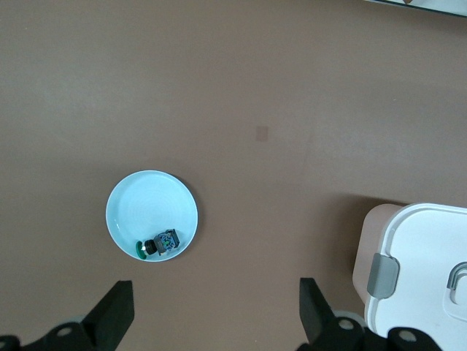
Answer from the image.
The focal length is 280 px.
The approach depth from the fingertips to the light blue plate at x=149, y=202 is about 41.0 centimetres.
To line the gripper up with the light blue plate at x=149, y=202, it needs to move 16.5 centimetres left.
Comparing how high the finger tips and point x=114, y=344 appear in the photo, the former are higher.
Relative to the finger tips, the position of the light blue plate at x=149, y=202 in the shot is higher.
